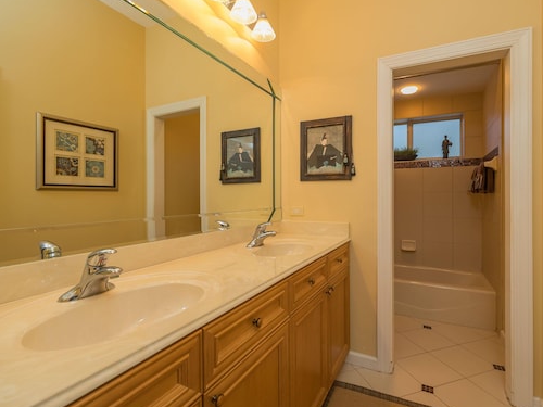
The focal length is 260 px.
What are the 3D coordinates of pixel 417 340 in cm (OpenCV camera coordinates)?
(117, 108, 203)

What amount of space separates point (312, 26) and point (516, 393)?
103 inches

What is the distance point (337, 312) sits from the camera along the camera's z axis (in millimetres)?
1553

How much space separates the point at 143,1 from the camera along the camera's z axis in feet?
3.63

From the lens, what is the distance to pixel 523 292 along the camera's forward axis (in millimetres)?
1328

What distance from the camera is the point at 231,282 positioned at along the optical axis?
2.90 ft

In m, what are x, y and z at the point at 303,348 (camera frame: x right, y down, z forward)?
(0.15, 0.63, 1.15)

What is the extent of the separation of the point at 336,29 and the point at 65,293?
2070 millimetres

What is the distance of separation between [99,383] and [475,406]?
187 centimetres

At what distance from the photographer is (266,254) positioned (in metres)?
1.60

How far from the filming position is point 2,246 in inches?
31.6

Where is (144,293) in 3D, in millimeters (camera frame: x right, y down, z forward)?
(-410, 295, 919)

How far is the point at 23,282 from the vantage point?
0.82m

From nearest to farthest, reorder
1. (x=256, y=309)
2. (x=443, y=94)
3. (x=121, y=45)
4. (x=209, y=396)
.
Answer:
1. (x=209, y=396)
2. (x=256, y=309)
3. (x=121, y=45)
4. (x=443, y=94)

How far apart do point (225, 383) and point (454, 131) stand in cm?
366

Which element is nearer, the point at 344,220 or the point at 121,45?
the point at 121,45

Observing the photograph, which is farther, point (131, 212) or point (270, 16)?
point (270, 16)

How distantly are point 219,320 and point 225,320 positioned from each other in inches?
0.9

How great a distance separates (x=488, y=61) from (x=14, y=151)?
227cm

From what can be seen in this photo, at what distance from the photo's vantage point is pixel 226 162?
5.34 feet

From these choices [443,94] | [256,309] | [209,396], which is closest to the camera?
[209,396]

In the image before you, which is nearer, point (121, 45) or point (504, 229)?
point (121, 45)

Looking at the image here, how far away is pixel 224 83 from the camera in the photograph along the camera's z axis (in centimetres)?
158
